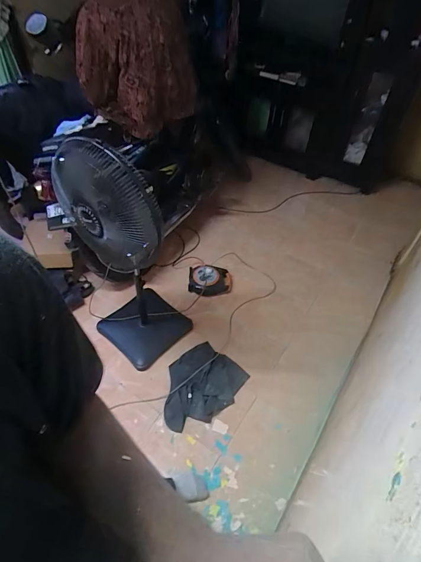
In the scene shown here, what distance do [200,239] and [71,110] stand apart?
0.99m

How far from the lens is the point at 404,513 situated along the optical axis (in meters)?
0.42

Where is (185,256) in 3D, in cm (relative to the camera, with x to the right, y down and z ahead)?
(-14.1, -14.1, 202.6)

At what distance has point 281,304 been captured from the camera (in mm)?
1884

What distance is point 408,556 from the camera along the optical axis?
14.70 inches

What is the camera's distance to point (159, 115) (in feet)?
4.82

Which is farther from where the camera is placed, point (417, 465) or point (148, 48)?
point (148, 48)

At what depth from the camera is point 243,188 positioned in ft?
7.76

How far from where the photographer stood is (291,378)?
160.4 cm

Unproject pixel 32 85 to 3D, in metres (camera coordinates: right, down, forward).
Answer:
(-0.797, -0.876, 1.578)

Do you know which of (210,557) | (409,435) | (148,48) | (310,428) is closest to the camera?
(210,557)

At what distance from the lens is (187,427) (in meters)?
1.47

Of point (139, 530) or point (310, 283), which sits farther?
point (310, 283)

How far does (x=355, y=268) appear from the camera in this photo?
213.7cm

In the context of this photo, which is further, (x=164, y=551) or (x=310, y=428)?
(x=310, y=428)

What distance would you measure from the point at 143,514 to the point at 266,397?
4.445 ft

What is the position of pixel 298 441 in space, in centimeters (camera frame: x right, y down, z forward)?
(35.0, 64.1, 140.5)

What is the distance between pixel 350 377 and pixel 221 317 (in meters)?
0.70

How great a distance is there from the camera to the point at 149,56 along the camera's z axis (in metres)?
1.29

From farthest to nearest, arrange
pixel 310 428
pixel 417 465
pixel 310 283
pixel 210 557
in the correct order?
pixel 310 283, pixel 310 428, pixel 417 465, pixel 210 557

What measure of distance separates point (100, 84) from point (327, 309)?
151.3 centimetres

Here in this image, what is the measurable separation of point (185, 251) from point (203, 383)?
0.83 meters

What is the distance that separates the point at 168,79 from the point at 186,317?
1048mm
